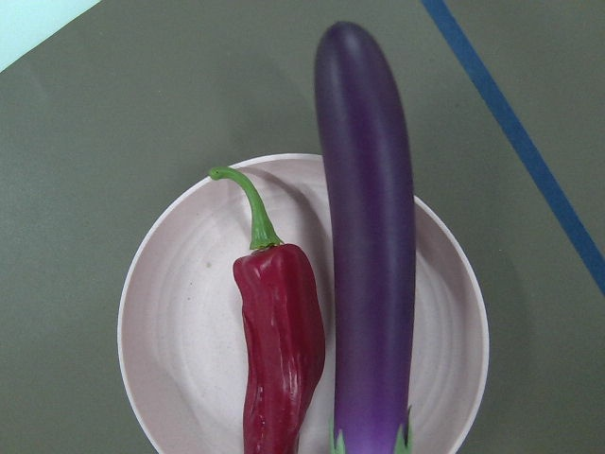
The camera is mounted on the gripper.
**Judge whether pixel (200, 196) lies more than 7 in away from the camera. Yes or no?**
Yes

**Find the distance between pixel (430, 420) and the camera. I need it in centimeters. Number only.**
23.8

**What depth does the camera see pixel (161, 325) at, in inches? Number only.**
10.3

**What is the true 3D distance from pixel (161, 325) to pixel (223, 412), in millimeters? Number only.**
65

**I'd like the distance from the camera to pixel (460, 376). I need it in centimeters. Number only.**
23.1

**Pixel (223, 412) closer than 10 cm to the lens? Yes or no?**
No

